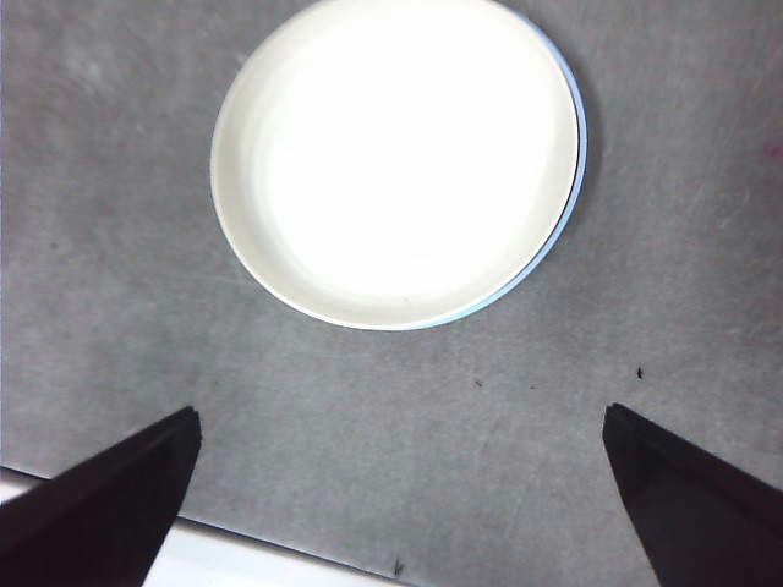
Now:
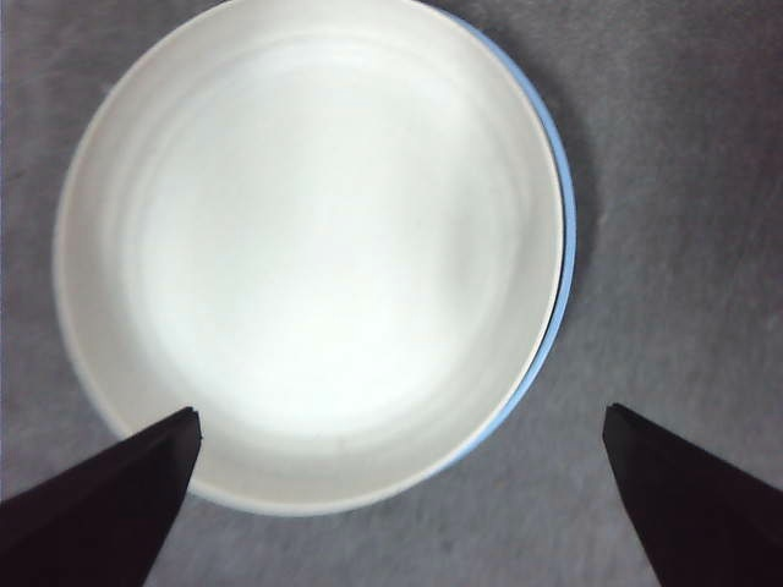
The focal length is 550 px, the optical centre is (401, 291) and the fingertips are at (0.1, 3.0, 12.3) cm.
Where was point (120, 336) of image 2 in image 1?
[246, 217]
